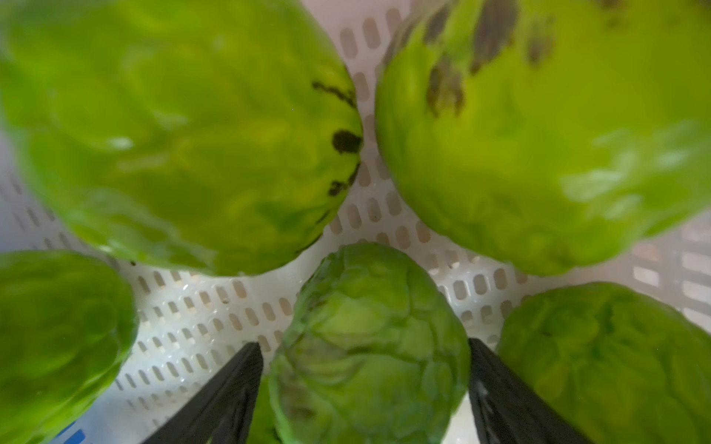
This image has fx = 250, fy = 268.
The camera is separated from pixel <251, 300> by 13.0 cm.
The camera is separated from pixel <398, 218> by 11.5 cm.
The camera is separated from pixel <295, 133> by 5.2 cm.
The camera is separated from pixel <211, 412> by 6.9 cm.
The camera is separated from pixel <557, 325> by 8.4 cm.
The camera is separated from pixel <223, 357> by 13.9 cm.
Seen from the camera, pixel <580, 343> lies at a depth of 7.6 cm.
